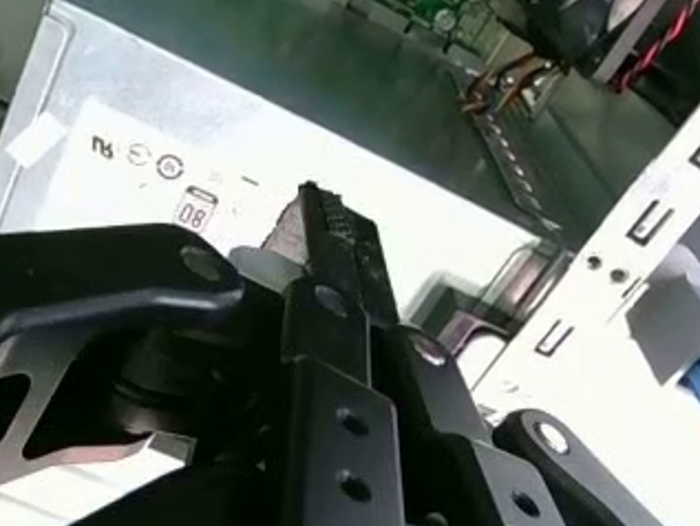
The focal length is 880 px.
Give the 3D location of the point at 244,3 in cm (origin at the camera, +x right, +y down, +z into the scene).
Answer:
(-3.4, -8.1, 27.5)

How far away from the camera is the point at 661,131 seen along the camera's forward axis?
224mm

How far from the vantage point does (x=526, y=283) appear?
0.770 feet

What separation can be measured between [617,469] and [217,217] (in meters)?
0.338

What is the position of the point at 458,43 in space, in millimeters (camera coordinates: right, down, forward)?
(41, -85, 348)

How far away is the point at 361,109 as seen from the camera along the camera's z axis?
24.2cm

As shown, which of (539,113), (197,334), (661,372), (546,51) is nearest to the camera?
(197,334)

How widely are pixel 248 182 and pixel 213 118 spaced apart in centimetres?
1.9

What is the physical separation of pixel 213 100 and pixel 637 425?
34.1cm

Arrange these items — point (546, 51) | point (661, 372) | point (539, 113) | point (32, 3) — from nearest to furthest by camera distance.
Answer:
point (546, 51), point (539, 113), point (32, 3), point (661, 372)

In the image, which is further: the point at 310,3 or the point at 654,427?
the point at 654,427

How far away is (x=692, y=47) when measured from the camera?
206mm

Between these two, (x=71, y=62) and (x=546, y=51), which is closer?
(x=71, y=62)

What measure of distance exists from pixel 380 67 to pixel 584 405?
242 mm

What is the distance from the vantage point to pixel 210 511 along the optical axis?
0.262 feet

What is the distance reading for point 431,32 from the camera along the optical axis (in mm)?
349

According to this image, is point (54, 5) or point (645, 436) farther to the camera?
point (645, 436)

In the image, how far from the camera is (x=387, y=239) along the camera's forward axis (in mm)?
227

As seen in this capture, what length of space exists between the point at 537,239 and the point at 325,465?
0.158 meters

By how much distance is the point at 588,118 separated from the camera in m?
0.285

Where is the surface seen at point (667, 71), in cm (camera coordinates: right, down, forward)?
(7.2, -4.4, 21.0)

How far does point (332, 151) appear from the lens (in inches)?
8.47

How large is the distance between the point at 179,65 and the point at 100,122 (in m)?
0.025
